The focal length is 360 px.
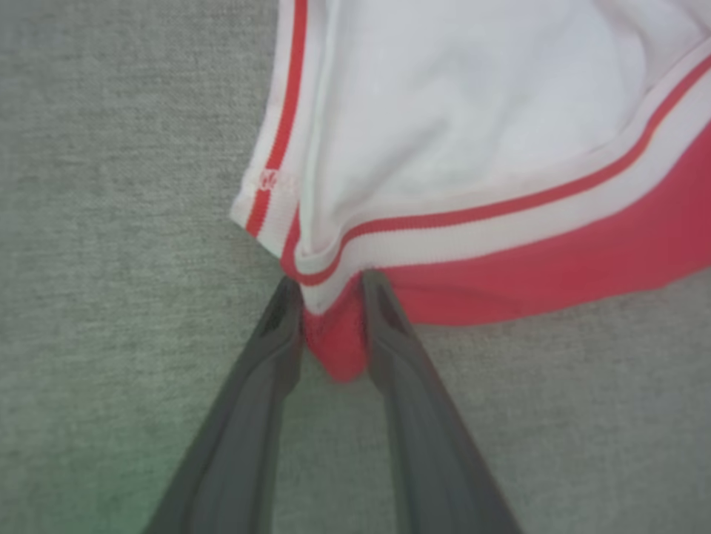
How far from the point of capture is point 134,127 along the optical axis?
0.302 feet

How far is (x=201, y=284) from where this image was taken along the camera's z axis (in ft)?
0.303

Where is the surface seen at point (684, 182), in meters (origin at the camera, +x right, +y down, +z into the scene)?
(0.099, -0.025, 0.107)

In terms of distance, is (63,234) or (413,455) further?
(63,234)

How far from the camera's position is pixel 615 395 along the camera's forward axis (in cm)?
10.6

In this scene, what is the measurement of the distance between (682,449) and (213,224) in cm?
15.2

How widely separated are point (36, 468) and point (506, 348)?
126mm

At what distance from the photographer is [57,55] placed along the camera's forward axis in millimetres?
91

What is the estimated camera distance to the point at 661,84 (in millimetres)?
108

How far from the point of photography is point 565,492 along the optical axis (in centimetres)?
10.4

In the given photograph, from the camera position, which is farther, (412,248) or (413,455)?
(412,248)

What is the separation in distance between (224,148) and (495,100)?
0.076m

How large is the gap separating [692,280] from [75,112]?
0.183 meters

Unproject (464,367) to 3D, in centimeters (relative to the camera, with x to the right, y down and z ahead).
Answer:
(3.0, 2.7, 10.1)

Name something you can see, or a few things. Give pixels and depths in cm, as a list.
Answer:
- garment (335,348): 9.4 cm

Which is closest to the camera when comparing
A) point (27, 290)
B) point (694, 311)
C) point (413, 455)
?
point (413, 455)

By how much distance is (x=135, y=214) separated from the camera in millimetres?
91

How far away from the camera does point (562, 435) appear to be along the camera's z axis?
4.10 inches
